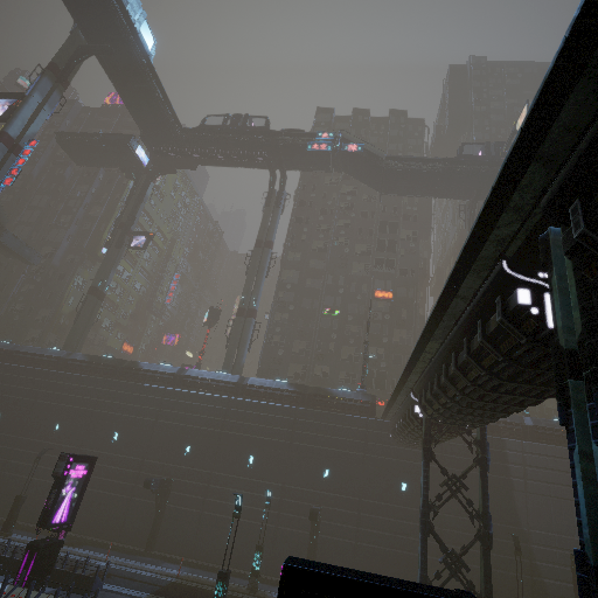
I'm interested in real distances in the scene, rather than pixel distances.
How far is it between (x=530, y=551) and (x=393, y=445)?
37.2 ft

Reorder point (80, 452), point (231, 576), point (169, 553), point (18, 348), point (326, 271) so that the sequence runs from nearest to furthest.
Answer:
point (231, 576) → point (169, 553) → point (80, 452) → point (18, 348) → point (326, 271)

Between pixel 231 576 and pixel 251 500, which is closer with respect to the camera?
pixel 231 576

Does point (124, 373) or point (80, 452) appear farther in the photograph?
point (124, 373)

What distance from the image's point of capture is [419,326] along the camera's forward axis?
159 ft

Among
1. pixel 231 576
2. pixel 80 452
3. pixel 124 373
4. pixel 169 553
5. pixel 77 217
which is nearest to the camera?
pixel 231 576

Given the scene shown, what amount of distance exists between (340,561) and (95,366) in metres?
27.3

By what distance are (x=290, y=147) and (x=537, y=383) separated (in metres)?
40.7

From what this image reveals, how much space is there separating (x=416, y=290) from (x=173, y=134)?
36349mm

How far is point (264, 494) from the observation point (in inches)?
1160

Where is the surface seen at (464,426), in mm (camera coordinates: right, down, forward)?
(7567, 5829, 16739)

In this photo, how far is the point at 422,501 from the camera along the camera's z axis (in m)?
16.6

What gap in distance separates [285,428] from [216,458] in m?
6.10

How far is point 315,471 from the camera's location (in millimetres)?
29696

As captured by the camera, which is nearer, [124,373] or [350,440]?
[350,440]

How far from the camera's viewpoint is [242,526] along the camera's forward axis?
28.5 m

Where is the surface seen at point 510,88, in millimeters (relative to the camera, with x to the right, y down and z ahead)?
(35784, -35461, 61280)

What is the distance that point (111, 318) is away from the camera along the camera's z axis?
63913mm

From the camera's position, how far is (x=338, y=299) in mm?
46765

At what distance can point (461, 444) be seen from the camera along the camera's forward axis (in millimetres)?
29006

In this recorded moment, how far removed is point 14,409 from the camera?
35239 millimetres

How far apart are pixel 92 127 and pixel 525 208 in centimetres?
8192

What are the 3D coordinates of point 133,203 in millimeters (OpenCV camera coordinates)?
(-20935, -12138, 48566)
